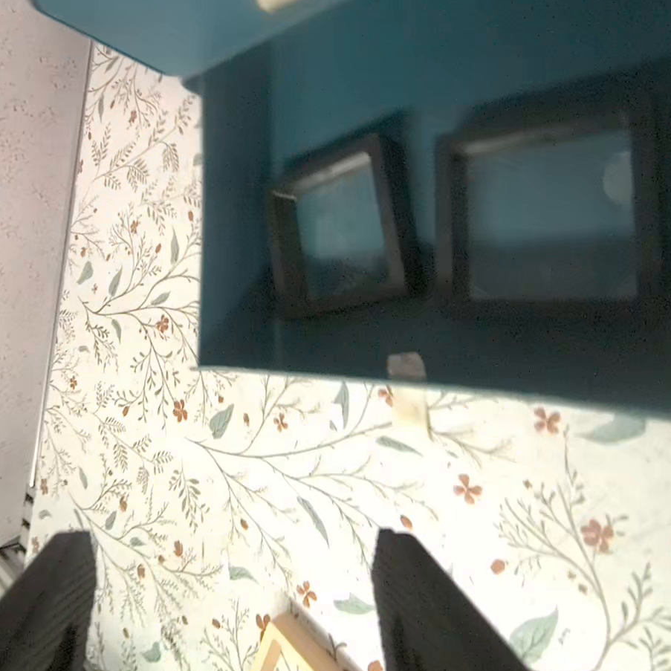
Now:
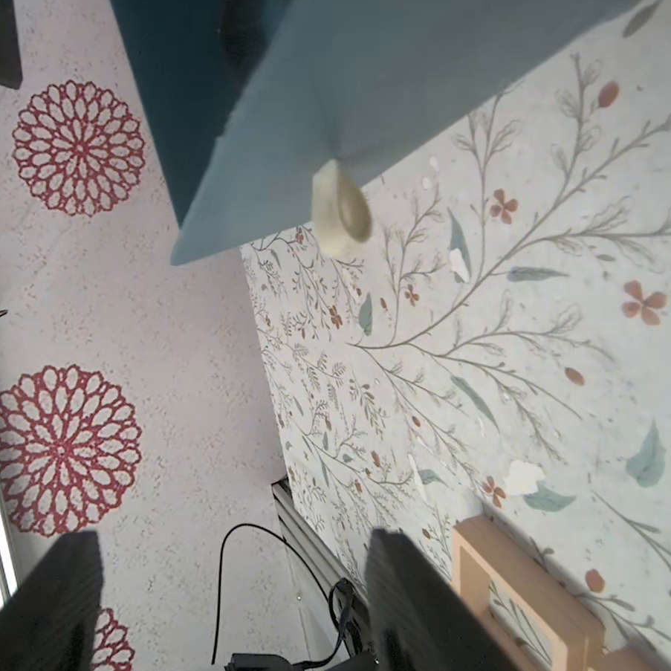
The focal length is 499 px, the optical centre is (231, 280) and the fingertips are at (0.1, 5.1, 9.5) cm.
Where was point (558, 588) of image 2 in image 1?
out of view
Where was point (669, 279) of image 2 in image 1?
[487, 480]
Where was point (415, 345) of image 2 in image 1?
[268, 462]
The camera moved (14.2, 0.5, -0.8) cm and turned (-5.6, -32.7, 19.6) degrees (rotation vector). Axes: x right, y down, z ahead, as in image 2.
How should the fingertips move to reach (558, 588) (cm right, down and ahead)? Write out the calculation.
Same point in image 1: out of view, so can't triangulate
Estimated depth ≈ 22.9 cm
Right of the camera ≈ 15.1 cm
Down from the camera ≈ 13.3 cm
From the fingertips = (right, down, depth) − fingertips = (15.1, 13.3, 22.9) − (0.1, 5.1, 9.5) = (15.0, 8.2, 13.4) cm
Between the fingers? no
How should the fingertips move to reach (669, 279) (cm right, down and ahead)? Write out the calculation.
Same point in image 1: (487, 480)
Lens distortion: small
With the camera's turn undone = (487, 480) rotated by (5.6, 32.7, -19.6) degrees = (1174, 319)
Shift in x = 1174 − 669 = 505 px
Pixels from centre = 1174 − 231 = 943 px
Depth = (focal length × move right − pixels from centre × move ahead) ÷ shift = (499 × 14.2 − 943 × (-0.8)) ÷ 505 = (7085.8 − (-754.4)) ÷ 505 = 7840.2 ÷ 505 = 15.5 cm
Right of the camera = (x − centre x) × depth ÷ focal length = (669 − 231) × 15.5 ÷ 499 = 13.6 cm
Down from the camera = (y − centre y) × depth ÷ focal length = (279 − 280) × 15.5 ÷ 499 = 0.0 cm
From the fingertips = (right, down, depth) − fingertips = (13.6, 0.0, 15.5) − (0.1, 5.1, 9.5) = (13.5, -5.1, 6.0) cm
Between the fingers? no
